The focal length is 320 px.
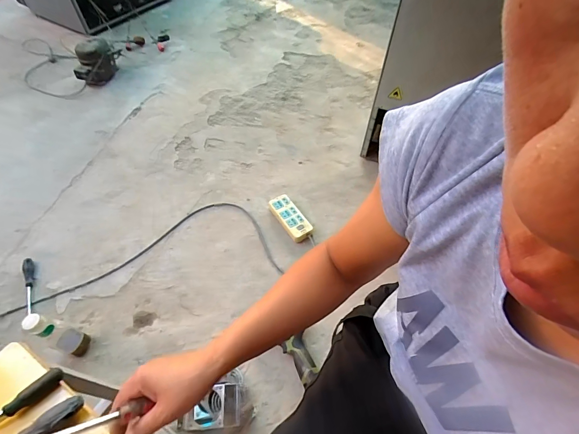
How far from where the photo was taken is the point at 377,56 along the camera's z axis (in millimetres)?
1721

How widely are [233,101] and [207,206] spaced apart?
642mm

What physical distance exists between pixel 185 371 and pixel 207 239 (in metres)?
0.764

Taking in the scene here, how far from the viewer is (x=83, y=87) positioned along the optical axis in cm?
160.4

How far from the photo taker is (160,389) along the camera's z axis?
0.345 meters

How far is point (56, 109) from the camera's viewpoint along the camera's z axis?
4.940 ft

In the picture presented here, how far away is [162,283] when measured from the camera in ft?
3.274

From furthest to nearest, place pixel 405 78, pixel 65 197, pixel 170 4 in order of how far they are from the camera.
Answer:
pixel 170 4 → pixel 65 197 → pixel 405 78

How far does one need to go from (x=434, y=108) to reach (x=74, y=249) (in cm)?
117.1

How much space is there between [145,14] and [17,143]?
1.080 m

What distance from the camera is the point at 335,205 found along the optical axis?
46.91 inches

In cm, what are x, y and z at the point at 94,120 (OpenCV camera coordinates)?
(-89.1, -44.0, 144.1)

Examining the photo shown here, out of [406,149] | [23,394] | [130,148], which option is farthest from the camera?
[130,148]

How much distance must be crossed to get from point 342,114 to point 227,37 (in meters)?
0.926

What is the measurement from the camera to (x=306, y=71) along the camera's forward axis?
66.06 inches

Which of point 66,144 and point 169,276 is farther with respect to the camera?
point 66,144

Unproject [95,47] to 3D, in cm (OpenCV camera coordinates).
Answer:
(-92.8, -81.2, 151.1)

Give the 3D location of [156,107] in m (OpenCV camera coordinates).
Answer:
(-0.619, -0.510, 1.469)

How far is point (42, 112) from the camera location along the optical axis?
4.876 ft

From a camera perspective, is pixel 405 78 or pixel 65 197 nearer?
pixel 405 78

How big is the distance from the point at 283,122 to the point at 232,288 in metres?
0.831

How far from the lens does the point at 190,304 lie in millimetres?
964

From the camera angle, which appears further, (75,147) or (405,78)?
(75,147)
